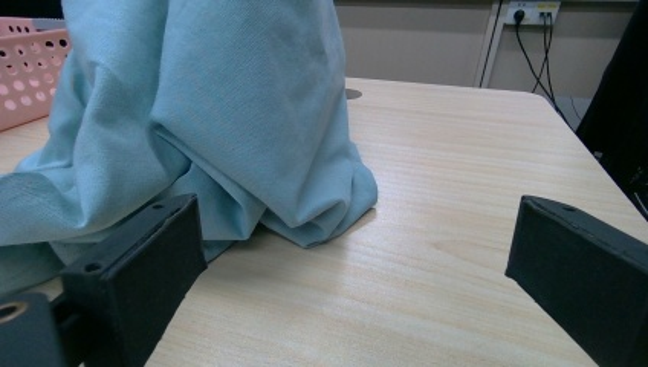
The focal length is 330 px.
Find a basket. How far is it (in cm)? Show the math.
Position in the image: (34, 49)
Edges: (35, 29), (35, 118)
Size in pixels = 118 - 29 = 89 px
Actual size ≈ 9.1 cm
Depth = focal length · actual size / size in pixels = 330 · 9.1 / 89 = 33.7 cm
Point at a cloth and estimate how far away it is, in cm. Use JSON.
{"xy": [199, 107], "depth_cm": 15.7}
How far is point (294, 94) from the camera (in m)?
0.183
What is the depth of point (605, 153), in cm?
109.6
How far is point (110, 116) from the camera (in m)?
0.158
